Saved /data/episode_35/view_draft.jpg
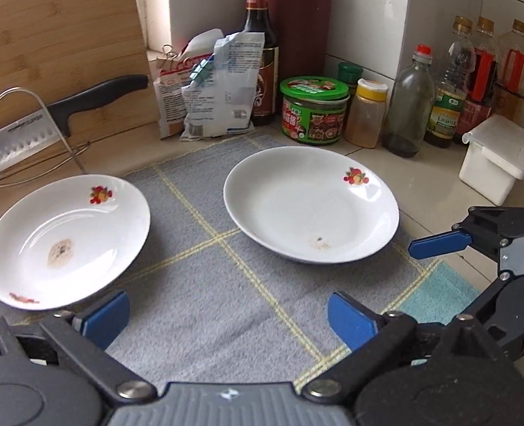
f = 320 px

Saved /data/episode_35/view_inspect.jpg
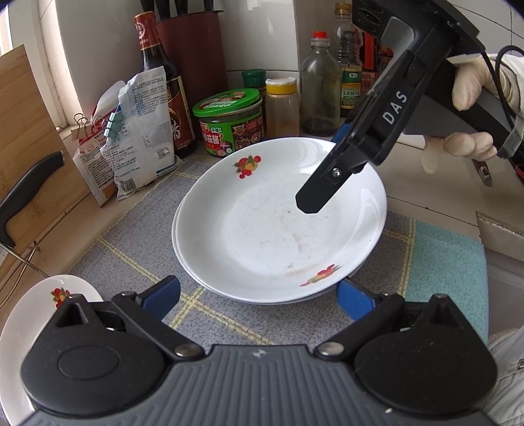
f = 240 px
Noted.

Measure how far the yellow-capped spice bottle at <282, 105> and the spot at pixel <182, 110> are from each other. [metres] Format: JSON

{"answer_m": 0.149}

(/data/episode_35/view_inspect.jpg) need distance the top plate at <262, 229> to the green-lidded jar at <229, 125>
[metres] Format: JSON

{"answer_m": 0.180}

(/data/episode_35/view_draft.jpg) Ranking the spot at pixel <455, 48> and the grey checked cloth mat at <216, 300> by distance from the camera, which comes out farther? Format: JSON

{"answer": "spot at pixel <455, 48>"}

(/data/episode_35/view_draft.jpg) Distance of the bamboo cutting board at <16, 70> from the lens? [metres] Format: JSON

{"answer_m": 0.270}

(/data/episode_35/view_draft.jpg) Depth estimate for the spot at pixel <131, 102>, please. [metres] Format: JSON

{"answer_m": 0.365}

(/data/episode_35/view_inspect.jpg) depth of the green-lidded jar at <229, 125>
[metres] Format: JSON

{"answer_m": 0.309}

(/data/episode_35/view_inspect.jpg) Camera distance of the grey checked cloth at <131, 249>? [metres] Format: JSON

{"answer_m": 0.235}

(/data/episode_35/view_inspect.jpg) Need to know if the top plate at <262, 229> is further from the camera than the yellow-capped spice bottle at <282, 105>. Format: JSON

{"answer": false}

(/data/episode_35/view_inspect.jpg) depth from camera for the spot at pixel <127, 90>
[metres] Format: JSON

{"answer_m": 0.245}

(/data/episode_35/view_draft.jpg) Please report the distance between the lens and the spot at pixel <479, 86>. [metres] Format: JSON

{"answer_m": 0.444}

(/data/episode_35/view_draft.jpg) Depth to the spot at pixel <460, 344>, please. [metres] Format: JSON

{"answer_m": 0.078}

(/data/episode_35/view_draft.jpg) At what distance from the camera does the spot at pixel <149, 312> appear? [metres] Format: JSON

{"answer_m": 0.241}

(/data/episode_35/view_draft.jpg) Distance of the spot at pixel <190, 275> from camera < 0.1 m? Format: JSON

{"answer": false}

